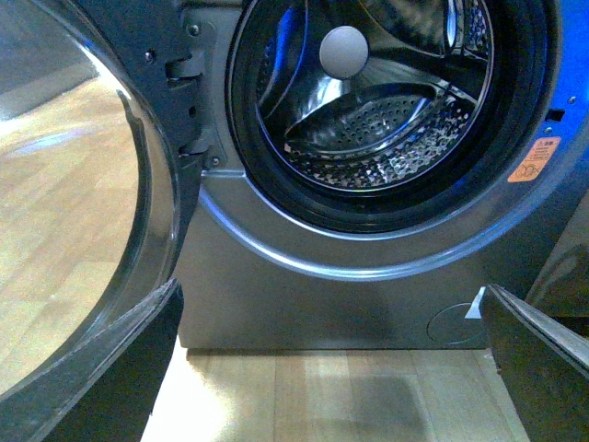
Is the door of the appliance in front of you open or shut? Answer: The door is open, swung out to the left.
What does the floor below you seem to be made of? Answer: The floor seems to be made of wood or wood-look planks.
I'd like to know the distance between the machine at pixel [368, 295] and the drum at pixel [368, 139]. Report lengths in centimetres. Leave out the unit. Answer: 43.1
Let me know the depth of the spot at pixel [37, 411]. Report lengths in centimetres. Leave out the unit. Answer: 5.9
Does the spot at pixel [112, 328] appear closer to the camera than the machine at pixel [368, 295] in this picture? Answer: Yep
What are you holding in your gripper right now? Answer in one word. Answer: Nothing
